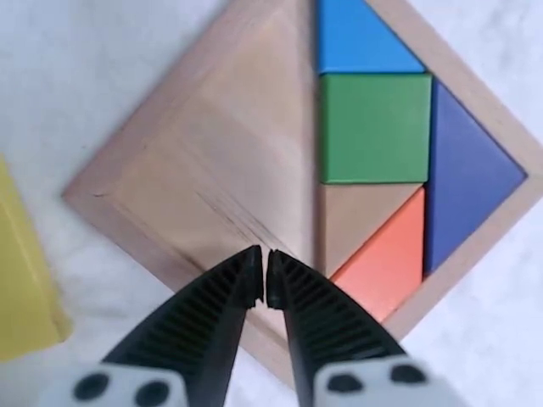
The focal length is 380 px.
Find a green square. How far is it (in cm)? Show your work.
Pixel: (374, 114)
Opposite edges: (321, 128), (429, 128)
Apparent span = 429 - 321 = 108 px
Physical span ≈ 3.6 cm
Distance from the camera = focal length * physical span / apparent span = 380 * 3.6 / 108 = 12.7 cm
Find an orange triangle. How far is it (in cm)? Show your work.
Pixel: (382, 275)
Opposite edges: (375, 232), (421, 277)
Apparent span = sqrt((421 - 375)^2 + (277 - 232)^2) = 64 px
Physical span ≈ 2.3 cm
Distance from the camera = focal length * physical span / apparent span = 380 * 2.3 / 64 = 13.7 cm
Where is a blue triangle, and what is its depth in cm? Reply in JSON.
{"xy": [357, 42], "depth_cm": 12.2}
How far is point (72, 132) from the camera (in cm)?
12.7
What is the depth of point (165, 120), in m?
0.126
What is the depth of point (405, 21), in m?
0.122
